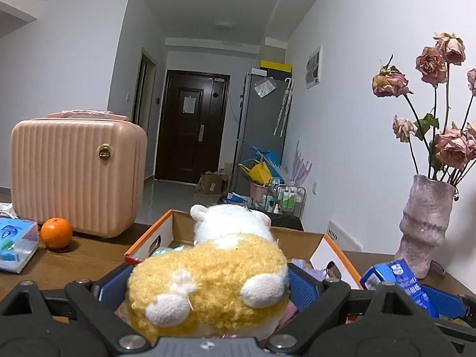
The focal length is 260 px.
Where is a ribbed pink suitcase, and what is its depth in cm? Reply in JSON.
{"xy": [76, 166], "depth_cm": 44.8}
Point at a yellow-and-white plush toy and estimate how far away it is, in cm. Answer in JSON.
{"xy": [224, 286], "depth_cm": 11.5}
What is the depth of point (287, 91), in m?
2.750
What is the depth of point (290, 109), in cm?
278.8
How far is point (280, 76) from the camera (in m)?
2.791
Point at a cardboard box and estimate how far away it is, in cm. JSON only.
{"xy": [172, 230], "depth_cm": 53.6}
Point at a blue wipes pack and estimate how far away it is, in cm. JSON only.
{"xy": [396, 272], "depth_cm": 16.7}
